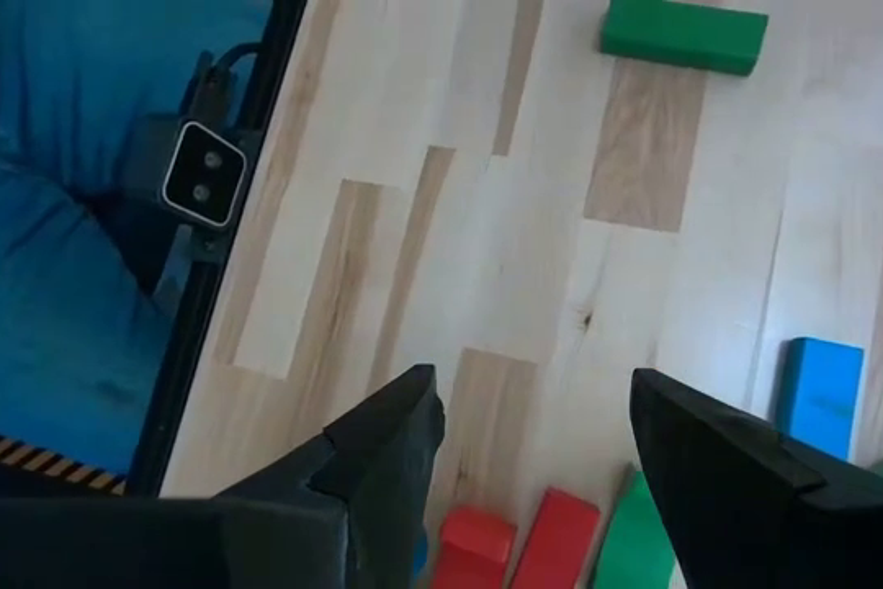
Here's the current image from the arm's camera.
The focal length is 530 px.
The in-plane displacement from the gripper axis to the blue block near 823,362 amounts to 13 centimetres right and 4 centimetres down.
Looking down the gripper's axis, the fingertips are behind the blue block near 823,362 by 10 centimetres.
